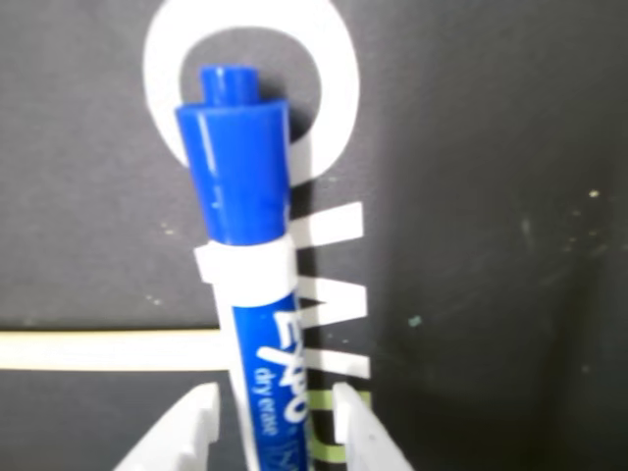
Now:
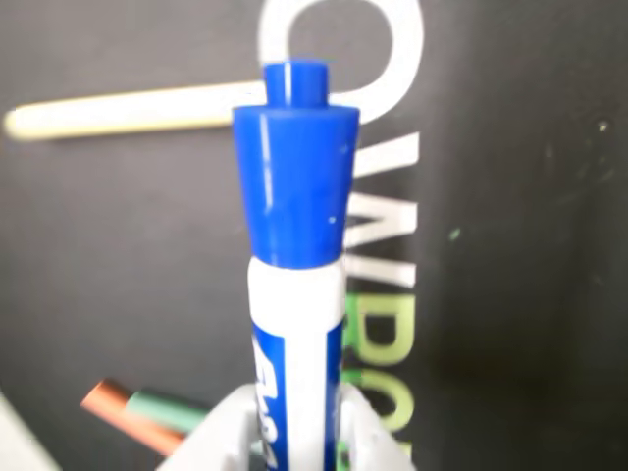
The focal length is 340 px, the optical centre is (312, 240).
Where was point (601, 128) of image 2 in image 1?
[592, 195]
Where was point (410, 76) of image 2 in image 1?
[346, 132]
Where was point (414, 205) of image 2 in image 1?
[362, 289]
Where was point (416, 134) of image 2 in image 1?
[359, 205]
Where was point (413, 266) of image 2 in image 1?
[366, 359]
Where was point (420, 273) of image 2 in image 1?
[375, 367]
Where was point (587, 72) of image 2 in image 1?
[573, 127]
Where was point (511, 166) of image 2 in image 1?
[480, 241]
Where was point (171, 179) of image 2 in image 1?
[47, 254]
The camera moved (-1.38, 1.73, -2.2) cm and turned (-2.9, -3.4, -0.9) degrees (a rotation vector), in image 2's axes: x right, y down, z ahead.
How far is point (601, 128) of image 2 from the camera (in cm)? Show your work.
Match in image 1: (592, 195)
Lens distortion: small
With the camera's turn undone = (592, 195) rotated by (2.9, 3.4, 0.9) degrees = (631, 179)
Shift in y = 179 - 128 = 51 px
Pixels from centre = 179 - 240 = -61 px
Depth = (focal length * move down - pixels from centre * move ahead) / shift = (340 * 1.73 - (-61) * (-2.2)) / 51 = (588.2 - 134.2) / 51 = 454 / 51 = 8.9 cm
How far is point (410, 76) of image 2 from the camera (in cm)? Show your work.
Match in image 1: (346, 132)
Lens distortion: small
With the camera's turn undone = (346, 132) rotated by (2.9, 3.4, 0.9) degrees = (369, 112)
Shift in x = 369 - 410 = -41 px
Pixels from centre = 369 - 312 = 57 px
Depth = (focal length * move right - pixels from centre * move ahead) / shift = (340 * (-1.38) - 57 * (-2.2)) / (-41) = (-469.2 - (-125.4)) / (-41) = -343.8 / (-41) = 8.4 cm
